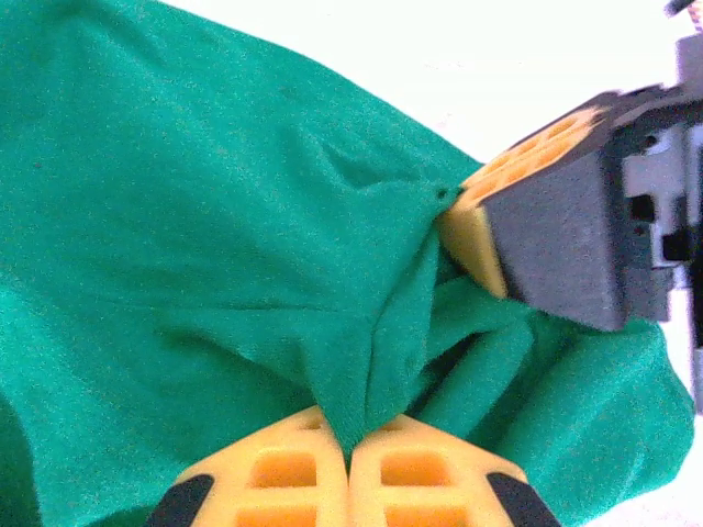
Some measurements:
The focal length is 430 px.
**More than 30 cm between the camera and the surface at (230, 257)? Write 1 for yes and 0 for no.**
0

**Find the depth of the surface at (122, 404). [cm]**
approx. 13 cm

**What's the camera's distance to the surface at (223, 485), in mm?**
approx. 60 mm

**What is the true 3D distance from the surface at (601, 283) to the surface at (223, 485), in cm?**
approx. 11 cm

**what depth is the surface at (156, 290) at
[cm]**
approx. 14 cm

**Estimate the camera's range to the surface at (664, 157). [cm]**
approx. 11 cm

